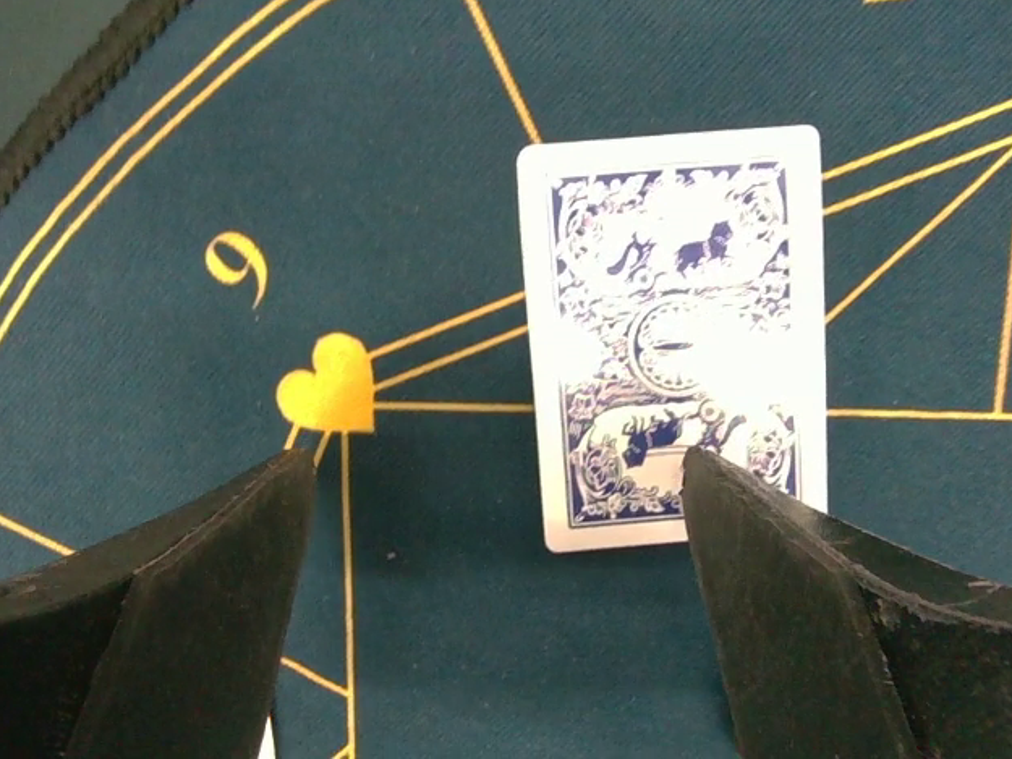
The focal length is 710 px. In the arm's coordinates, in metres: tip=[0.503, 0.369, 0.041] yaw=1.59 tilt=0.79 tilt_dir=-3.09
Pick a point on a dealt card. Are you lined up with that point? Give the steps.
Dealt card: pixel (672, 220)
Spot straight below the gripper: (495, 494)
Gap right in the picture ≈ 0.038 m
Gap up in the picture ≈ 0.059 m
Picture right, in the arm's axes = (cos(yaw), sin(yaw)) = (cos(1.59), sin(1.59)) = (-0.019, 1.000)
Picture up, in the arm's axes = (-sin(yaw), cos(yaw)) = (-1.000, -0.019)
Move = gap right × picture right + gap up × picture up = 0.038 × (-0.019, 1.000) + 0.059 × (-1.000, -0.019) = (-0.060, 0.037) m
Goal = tip + move = (0.503, 0.369) + (-0.060, 0.037) = (0.443, 0.406) m
Distance to move = √((-0.060)² + 0.037²) = 0.070 m
Lined up (within 0.02 m)? 0.070 ≥ 0.02, so no
